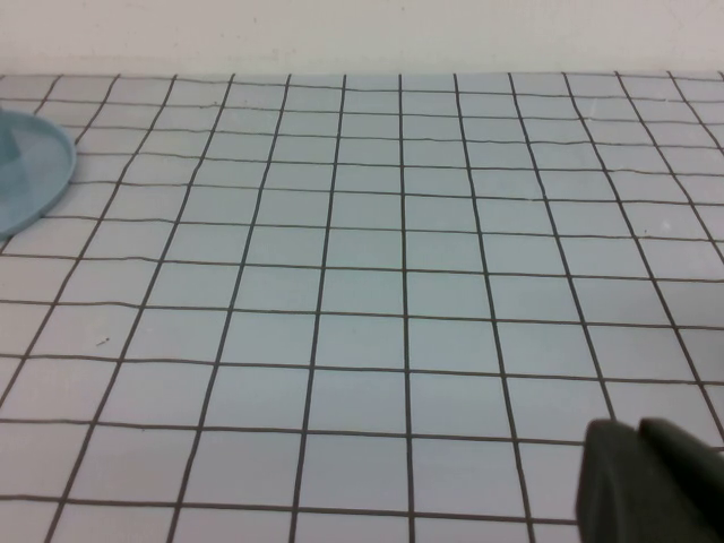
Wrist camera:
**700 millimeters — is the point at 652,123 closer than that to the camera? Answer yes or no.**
yes

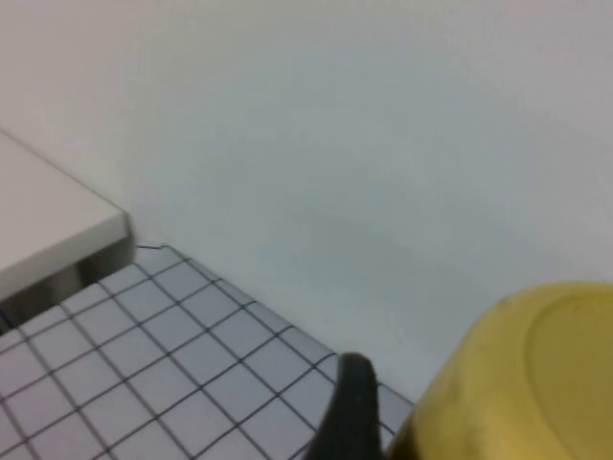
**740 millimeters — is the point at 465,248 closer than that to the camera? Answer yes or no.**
yes

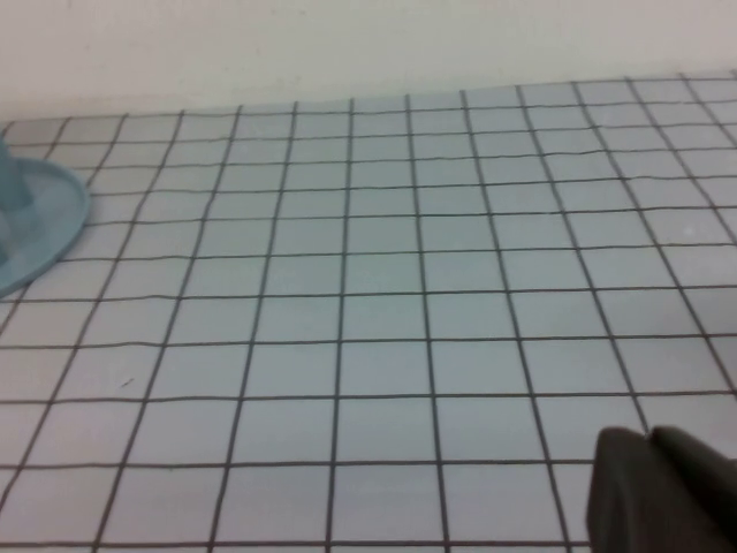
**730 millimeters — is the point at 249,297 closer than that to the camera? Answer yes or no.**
yes

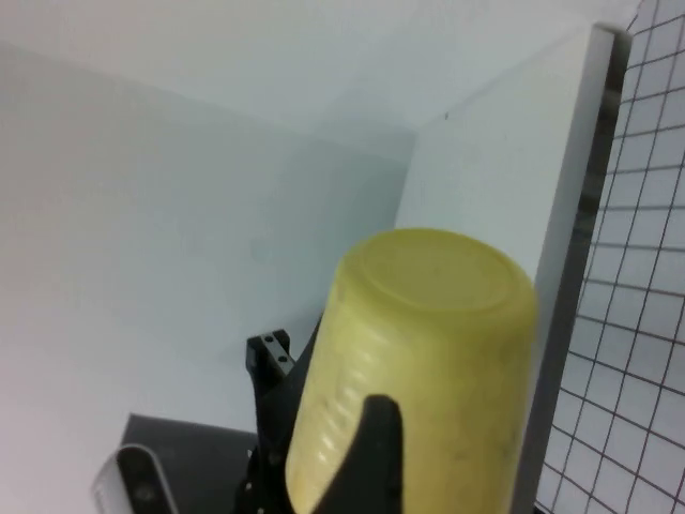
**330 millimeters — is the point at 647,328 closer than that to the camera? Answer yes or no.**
no

